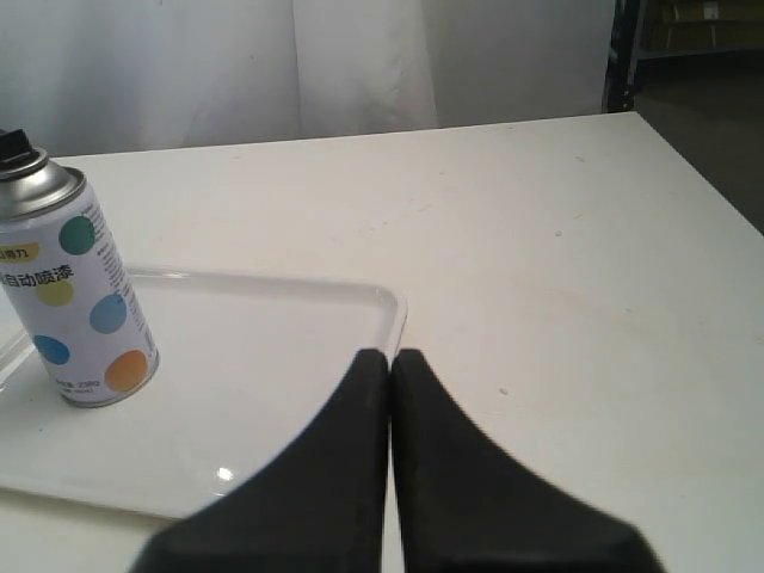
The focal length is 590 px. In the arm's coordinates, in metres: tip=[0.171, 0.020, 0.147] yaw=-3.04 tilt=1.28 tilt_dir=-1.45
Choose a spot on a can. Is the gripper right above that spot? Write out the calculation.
Can: at (65, 279)
Going straight down, the gripper lands: below the picture
Error right in the picture ~ -0.170 m
Error up in the picture ~ 0.167 m
Picture right, in the arm's axes = (cos(yaw), sin(yaw)) = (cos(-3.04), sin(-3.04)) = (-0.995, -0.101)
Picture up, in the arm's axes = (-sin(yaw), cos(yaw)) = (0.101, -0.995)
Move = error right * picture right + error up * picture up = -0.170 * (-0.995, -0.101) + 0.167 * (0.101, -0.995) = (0.186, -0.149) m
New position = tip + move = (0.171, 0.020) + (0.186, -0.149) = (0.357, -0.129) m
Distance to move = sqrt(0.186**2 + (-0.149)**2) = 0.238 m
Lined up (within 0.02 m)? 0.238 >= 0.02, so no
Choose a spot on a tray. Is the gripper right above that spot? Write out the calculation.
Tray: at (256, 349)
Going straight down, the gripper lands: below the picture
Error right in the picture ~ -0.093 m
Error up in the picture ~ 0.204 m
Picture right, in the arm's axes = (cos(yaw), sin(yaw)) = (cos(-3.04), sin(-3.04)) = (-0.995, -0.101)
Picture up, in the arm's axes = (-sin(yaw), cos(yaw)) = (0.101, -0.995)
Move = error right * picture right + error up * picture up = -0.093 * (-0.995, -0.101) + 0.204 * (0.101, -0.995) = (0.113, -0.194) m
New position = tip + move = (0.171, 0.020) + (0.113, -0.194) = (0.284, -0.174) m
Distance to move = sqrt(0.113**2 + (-0.194)**2) = 0.225 m
Lined up (within 0.02 m)? 0.225 >= 0.02, so no
